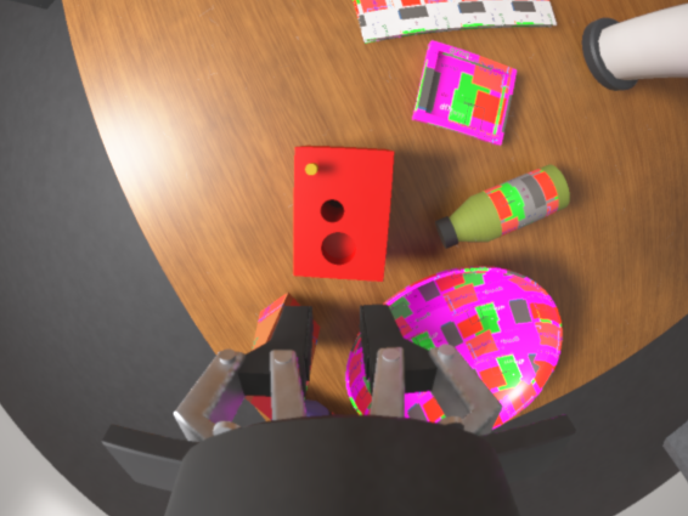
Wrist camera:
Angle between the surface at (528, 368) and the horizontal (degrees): 44
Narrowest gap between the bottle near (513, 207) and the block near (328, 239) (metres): 0.050
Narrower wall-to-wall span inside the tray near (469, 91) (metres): 0.065
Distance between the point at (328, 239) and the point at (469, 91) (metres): 0.201
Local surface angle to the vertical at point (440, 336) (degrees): 90
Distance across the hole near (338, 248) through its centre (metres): 0.030
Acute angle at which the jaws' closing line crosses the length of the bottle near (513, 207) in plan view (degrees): 23
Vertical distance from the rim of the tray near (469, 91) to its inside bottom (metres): 0.008
